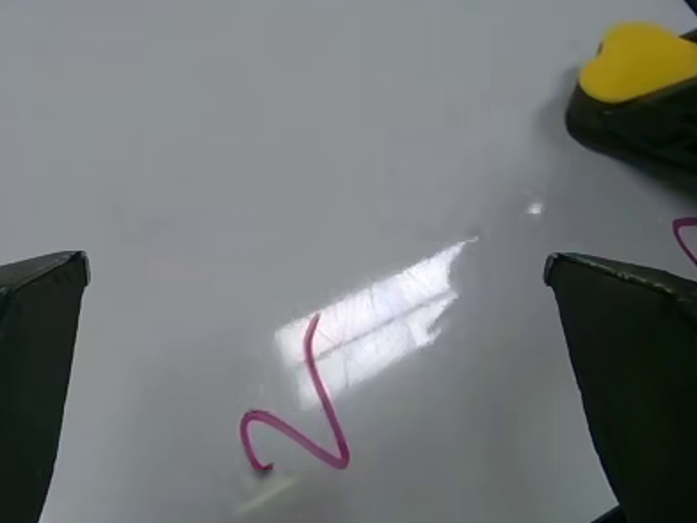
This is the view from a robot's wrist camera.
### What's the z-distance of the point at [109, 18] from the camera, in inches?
7.7

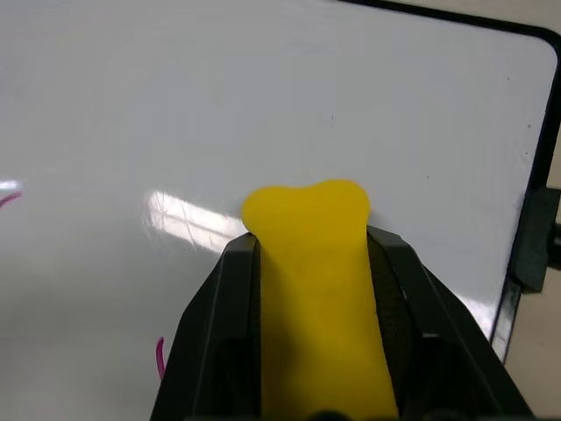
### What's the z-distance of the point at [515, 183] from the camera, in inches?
5.2

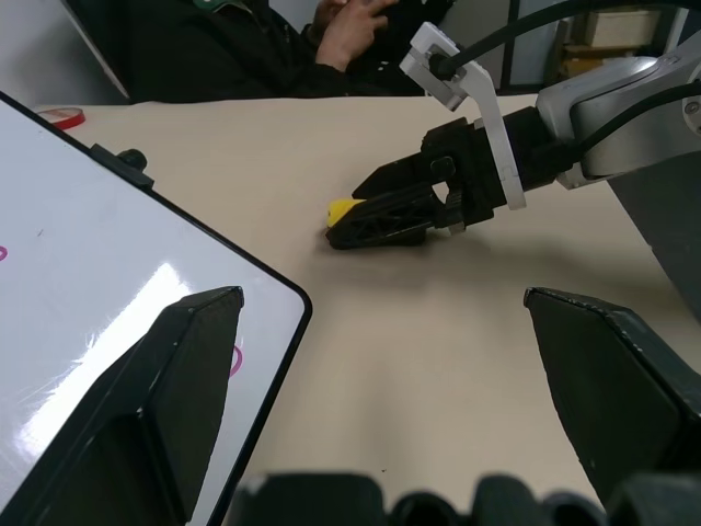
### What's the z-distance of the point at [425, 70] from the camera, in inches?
9.4

